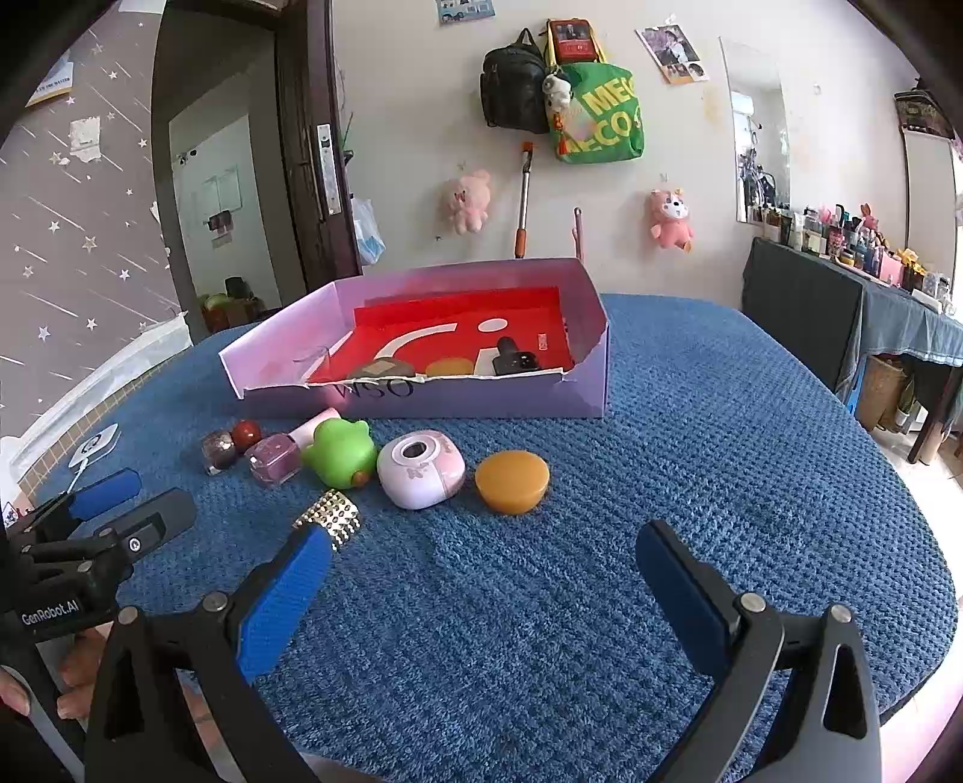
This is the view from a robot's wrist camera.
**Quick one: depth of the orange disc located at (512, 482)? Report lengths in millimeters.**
181 millimeters

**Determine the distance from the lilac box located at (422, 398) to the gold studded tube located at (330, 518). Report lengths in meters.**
0.109 meters

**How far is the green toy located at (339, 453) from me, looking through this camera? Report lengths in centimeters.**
19.8 centimeters

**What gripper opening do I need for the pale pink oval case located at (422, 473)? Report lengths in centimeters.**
4.5 centimeters

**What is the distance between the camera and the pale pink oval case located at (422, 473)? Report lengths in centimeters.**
18.4 centimeters

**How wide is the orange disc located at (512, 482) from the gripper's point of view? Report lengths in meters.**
0.037 meters

